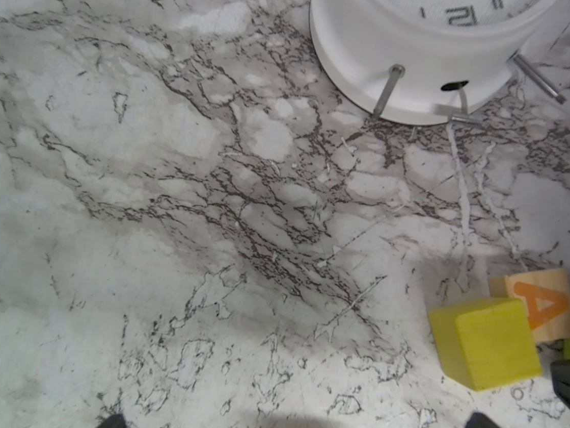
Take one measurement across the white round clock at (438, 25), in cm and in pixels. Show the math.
Real size ≈ 9.7 cm
Opposite edges: (311, 25), (535, 25)
Apparent size = 535 − 311 = 224 px
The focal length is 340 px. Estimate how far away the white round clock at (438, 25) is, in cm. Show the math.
Distance from the camera = focal length × real size / apparent size = 340 × 9.7 / 224 = 14.7 cm
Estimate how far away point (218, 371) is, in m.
0.17
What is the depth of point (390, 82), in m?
0.15
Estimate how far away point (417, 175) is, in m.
0.18
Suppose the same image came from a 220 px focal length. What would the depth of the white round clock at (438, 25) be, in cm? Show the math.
Distance from the camera = focal length × real size / apparent size = 220 × 9.7 / 224 = 9.5 cm
